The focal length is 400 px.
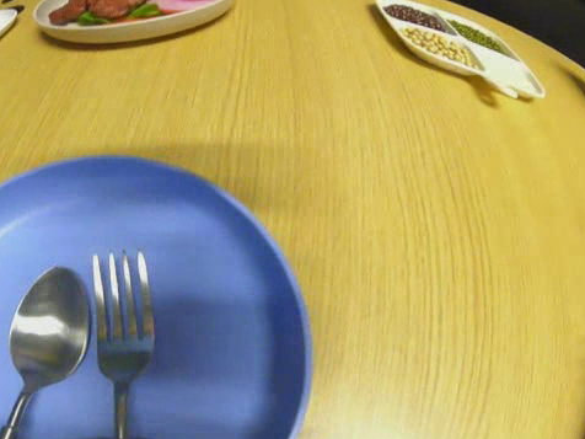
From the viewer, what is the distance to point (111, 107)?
0.258 meters

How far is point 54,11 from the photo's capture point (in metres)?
0.324

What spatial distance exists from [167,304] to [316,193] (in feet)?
0.352

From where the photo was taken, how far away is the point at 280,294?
166 mm

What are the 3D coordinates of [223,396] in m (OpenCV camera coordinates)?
(-0.025, 0.083, 0.150)

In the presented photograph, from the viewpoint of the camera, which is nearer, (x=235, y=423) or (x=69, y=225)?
(x=235, y=423)

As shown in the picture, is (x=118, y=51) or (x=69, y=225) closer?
(x=69, y=225)

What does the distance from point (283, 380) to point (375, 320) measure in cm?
6.2

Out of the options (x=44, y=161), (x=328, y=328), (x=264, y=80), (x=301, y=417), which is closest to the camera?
(x=301, y=417)

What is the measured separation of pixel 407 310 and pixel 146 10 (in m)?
0.351

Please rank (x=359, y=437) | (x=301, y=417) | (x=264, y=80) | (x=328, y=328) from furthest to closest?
(x=264, y=80)
(x=328, y=328)
(x=359, y=437)
(x=301, y=417)

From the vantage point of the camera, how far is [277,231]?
21.0 cm

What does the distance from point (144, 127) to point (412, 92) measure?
0.199 meters

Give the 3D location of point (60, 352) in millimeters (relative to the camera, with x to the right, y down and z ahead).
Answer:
(-101, 67, 147)

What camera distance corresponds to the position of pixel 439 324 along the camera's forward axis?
192 mm

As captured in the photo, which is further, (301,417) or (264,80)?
(264,80)

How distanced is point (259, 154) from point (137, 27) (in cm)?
17.4

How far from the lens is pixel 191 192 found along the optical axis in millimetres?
191

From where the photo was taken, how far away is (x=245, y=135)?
9.72 inches

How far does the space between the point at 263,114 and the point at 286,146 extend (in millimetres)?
35

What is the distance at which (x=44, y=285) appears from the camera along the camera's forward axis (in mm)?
163

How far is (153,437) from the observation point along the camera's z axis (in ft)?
0.446

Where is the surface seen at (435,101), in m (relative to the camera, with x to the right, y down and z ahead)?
(0.118, -0.105, 0.284)
